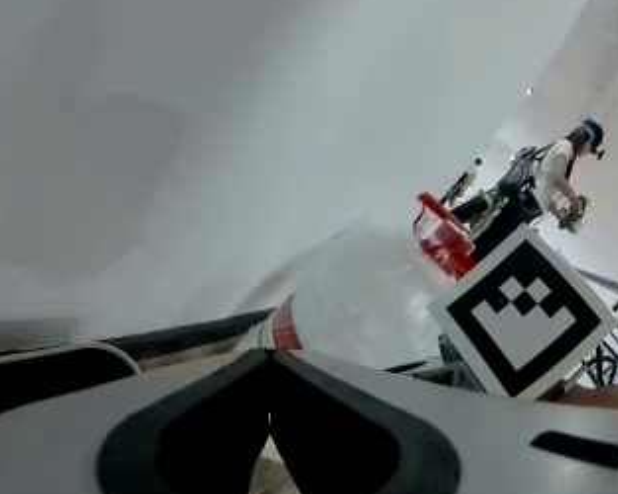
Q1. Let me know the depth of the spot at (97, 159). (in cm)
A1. 18.6

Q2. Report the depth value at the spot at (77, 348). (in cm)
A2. 27.9

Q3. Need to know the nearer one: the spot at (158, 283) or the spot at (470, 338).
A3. spot at (470, 338)

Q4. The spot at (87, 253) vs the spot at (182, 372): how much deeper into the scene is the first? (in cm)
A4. 16.7

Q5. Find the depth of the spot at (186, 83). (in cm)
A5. 18.8

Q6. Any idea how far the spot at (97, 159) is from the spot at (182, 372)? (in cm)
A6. 19.1

